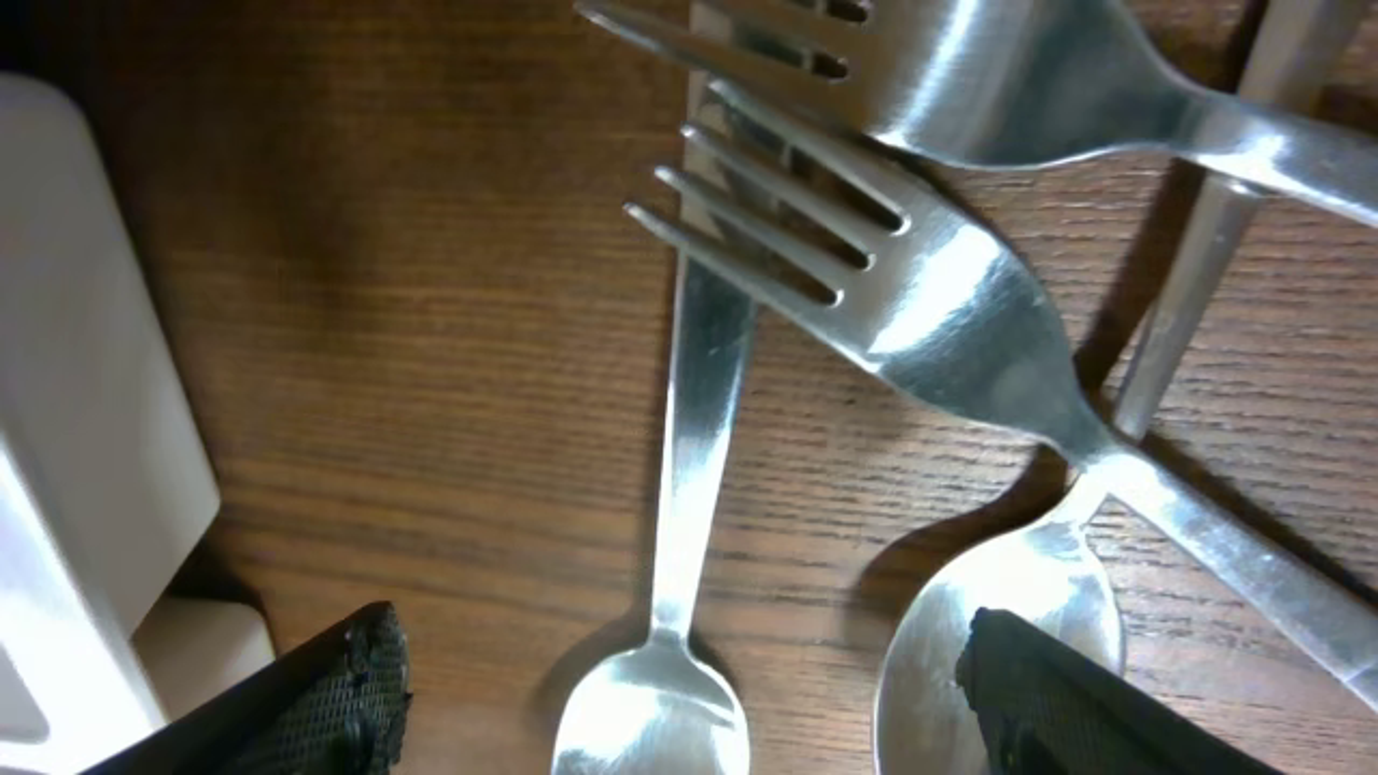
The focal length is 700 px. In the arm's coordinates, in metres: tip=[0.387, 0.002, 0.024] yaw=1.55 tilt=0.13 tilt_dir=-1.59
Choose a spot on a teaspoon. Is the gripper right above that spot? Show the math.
Teaspoon: pixel (700, 474)
Going straight down, the gripper lands at: (706, 507)
Offset right in the picture ≈ -0.001 m
Offset up in the picture ≈ 0.006 m
Picture right, in the arm's axes = (cos(yaw), sin(yaw)) = (cos(1.55), sin(1.55)) = (0.021, 1.000)
Picture up, in the arm's axes = (-sin(yaw), cos(yaw)) = (-1.000, 0.021)
Move = offset right × picture right + offset up × picture up = -0.001 × (0.021, 1.000) + 0.006 × (-1.000, 0.021) = (-0.006, -0.001) m
Target = tip + move = (0.387, 0.002) + (-0.006, -0.001) = (0.381, 0.001) m
Distance to move = √((-0.006)² + (-0.001)²) = 0.006 m
Lined up (within 0.02 m)? 0.006 < 0.02, so yes
